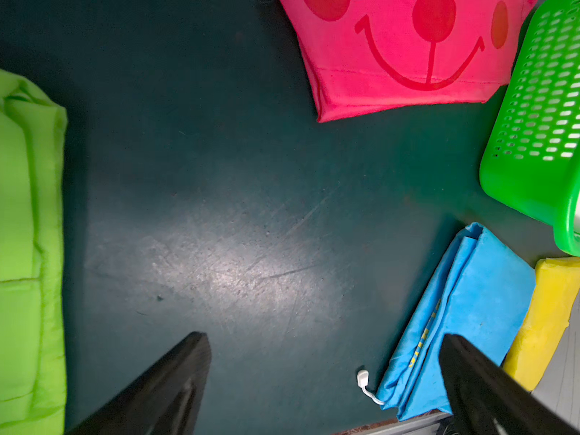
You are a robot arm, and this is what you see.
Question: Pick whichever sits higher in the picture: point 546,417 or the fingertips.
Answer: The fingertips are higher in the picture.

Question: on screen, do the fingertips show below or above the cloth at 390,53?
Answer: The fingertips appear below the cloth at 390,53 in the frame.

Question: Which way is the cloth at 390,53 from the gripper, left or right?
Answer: The cloth at 390,53? right.

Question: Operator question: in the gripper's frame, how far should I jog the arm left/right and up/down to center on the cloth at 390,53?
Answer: Move the gripper 4.5cm right and 10.4cm up.

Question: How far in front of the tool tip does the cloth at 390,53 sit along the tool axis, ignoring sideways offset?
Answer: About 13.7cm.

